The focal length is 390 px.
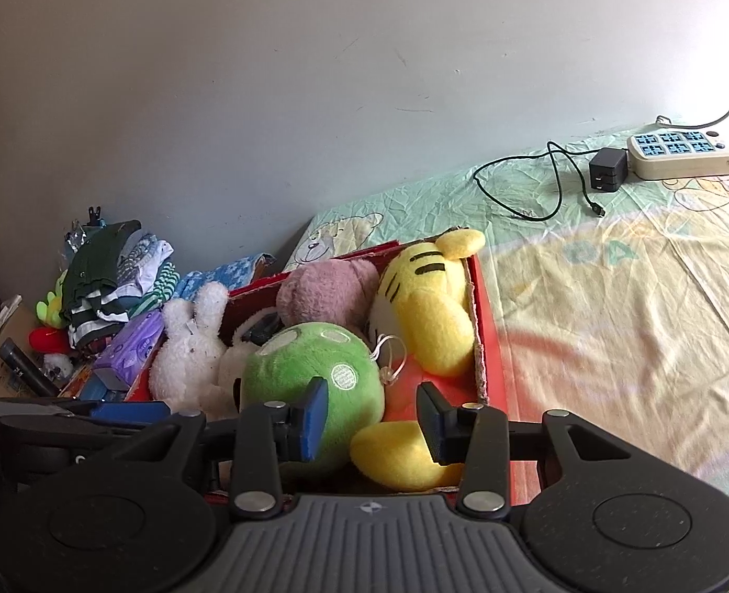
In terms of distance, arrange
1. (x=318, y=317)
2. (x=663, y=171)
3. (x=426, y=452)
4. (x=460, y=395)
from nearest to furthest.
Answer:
(x=426, y=452) < (x=460, y=395) < (x=318, y=317) < (x=663, y=171)

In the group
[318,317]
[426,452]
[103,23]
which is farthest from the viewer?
[103,23]

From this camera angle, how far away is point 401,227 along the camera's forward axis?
0.58 meters

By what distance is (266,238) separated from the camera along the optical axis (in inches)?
33.17

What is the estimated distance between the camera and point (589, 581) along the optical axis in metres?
0.04

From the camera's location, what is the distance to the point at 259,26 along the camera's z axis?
21.18 inches

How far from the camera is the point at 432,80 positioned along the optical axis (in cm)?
56.5

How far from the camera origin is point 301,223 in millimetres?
801

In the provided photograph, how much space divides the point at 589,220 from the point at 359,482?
40.8cm

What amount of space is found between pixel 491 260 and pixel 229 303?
0.29 metres

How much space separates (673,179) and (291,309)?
1.678 ft

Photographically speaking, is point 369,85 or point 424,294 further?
point 369,85

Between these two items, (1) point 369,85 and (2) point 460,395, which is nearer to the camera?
(2) point 460,395

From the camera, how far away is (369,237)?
597mm

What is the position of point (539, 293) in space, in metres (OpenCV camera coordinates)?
(0.175, -0.003, 0.367)

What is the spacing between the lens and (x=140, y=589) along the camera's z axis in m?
0.03

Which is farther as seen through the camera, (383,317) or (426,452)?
(383,317)

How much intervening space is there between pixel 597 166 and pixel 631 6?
32.7cm

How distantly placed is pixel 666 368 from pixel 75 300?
94.3 cm

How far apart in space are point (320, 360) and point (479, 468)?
113mm

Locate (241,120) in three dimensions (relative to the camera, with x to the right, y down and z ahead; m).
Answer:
(-0.235, -0.333, 0.666)

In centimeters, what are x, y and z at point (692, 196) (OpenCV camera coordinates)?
(41.0, -12.5, 35.0)

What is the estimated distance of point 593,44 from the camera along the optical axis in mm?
454
